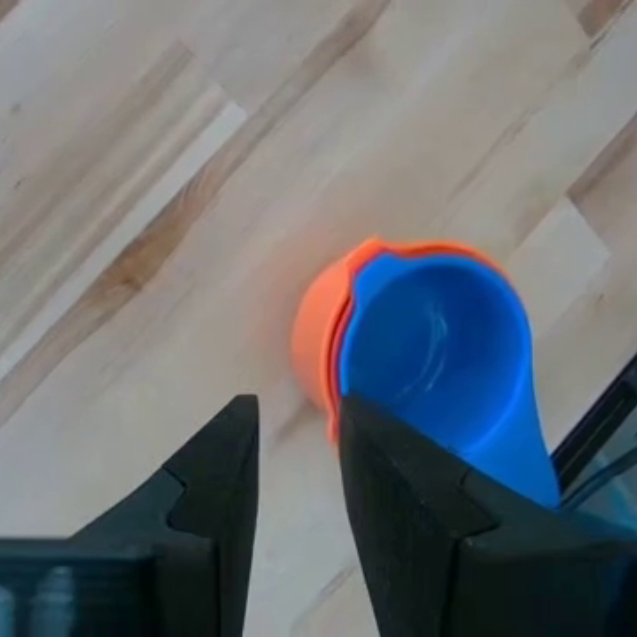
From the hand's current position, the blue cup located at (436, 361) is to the right.
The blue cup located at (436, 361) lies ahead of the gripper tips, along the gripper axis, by 13.2 centimeters.
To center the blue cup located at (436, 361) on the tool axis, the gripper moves 6.9 centimeters to the right and 4.5 centimeters down.
